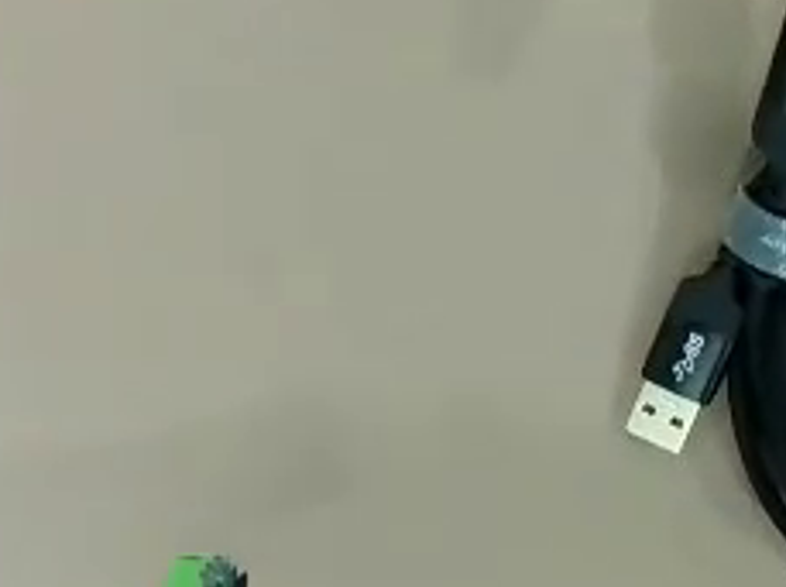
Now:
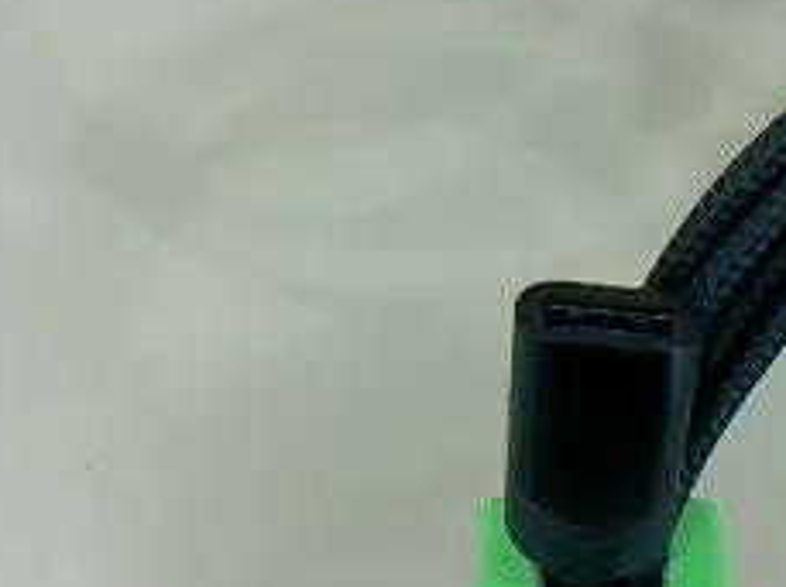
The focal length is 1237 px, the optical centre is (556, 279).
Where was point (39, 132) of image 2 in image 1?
out of view
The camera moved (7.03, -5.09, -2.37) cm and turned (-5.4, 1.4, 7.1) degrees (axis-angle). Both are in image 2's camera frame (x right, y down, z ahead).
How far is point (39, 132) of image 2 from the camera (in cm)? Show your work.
Match in image 1: out of view, so can't triangulate
Estimated depth ≈ 22.3 cm
